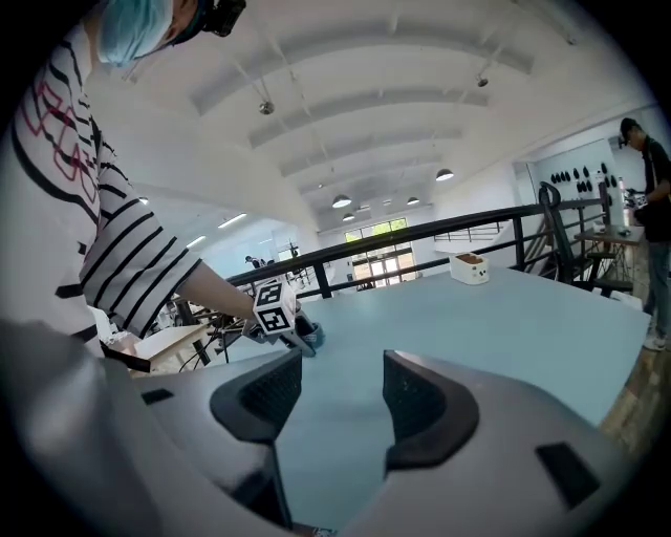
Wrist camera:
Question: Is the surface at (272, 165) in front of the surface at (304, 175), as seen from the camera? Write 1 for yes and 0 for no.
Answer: 1

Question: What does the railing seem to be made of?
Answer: The dark railing seems to be made of metal.

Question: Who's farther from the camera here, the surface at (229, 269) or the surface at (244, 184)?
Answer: the surface at (229, 269)

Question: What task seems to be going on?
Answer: Someone seems to be using hand-held grippers at a table, perhaps to record a handling demonstration.

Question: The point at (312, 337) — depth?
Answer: about 40 centimeters

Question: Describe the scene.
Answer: A wide-angle view shows a pale blue table in a bright, white room with an arched ceiling and hanging lamps. A person in a striped shirt and face mask stands at the left, with a hand device bearing a black-and-white marker cube over the table. A small whitish container sits near the far edge, and another person stands in the background at the right beyond a dark railing.

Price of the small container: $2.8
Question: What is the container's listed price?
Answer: The listed price is $2.8.

